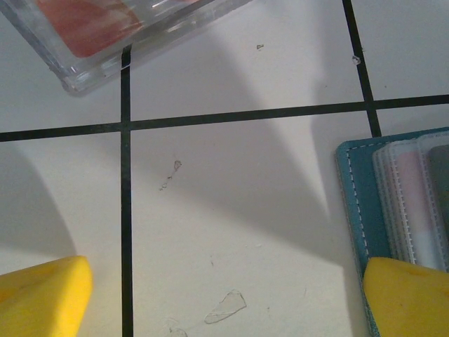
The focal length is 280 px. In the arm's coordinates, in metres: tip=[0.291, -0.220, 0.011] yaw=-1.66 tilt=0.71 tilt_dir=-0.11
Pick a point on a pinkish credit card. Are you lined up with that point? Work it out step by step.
Pinkish credit card: at (410, 203)
Going straight down, the gripper lands at: (226, 269)
Gap right in the picture ≈ 0.062 m
Gap up in the picture ≈ 0.022 m
Picture right, in the arm's axes = (cos(yaw), sin(yaw)) = (cos(-1.66), sin(-1.66)) = (-0.089, -0.996)
Picture up, in the arm's axes = (-sin(yaw), cos(yaw)) = (0.996, -0.089)
Move = gap right × picture right + gap up × picture up = 0.062 × (-0.089, -0.996) + 0.022 × (0.996, -0.089) = (0.016, -0.064) m
Goal = tip + move = (0.291, -0.220) + (0.016, -0.064) = (0.307, -0.284) m
Length of the move = √(0.016² + (-0.064)²) = 0.066 m
Lined up (within 0.02 m)? 0.066 ≥ 0.02, so no
